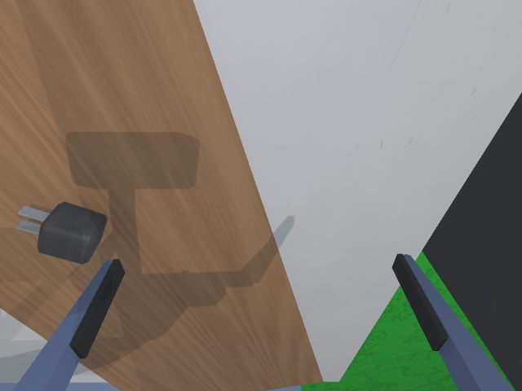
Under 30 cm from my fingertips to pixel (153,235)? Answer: yep
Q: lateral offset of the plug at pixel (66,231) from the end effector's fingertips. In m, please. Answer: 0.111 m left
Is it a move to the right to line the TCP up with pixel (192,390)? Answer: nope
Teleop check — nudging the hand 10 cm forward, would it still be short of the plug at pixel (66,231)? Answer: nope
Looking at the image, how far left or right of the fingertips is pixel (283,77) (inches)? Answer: 0.5 in right
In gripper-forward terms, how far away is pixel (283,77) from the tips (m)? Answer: ~0.078 m
